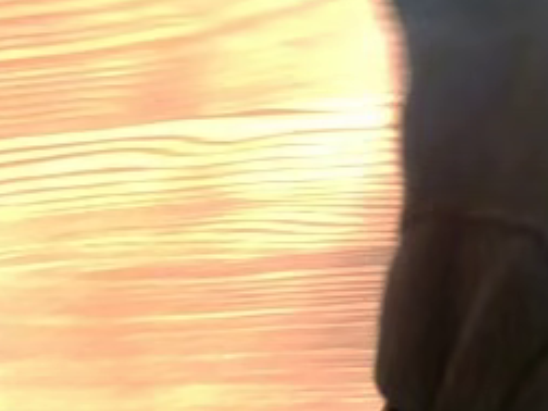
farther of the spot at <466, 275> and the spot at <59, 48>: the spot at <59, 48>
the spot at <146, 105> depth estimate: 37 cm
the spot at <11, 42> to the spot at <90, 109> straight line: 5 cm
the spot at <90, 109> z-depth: 38 cm
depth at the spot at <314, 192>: 35 cm
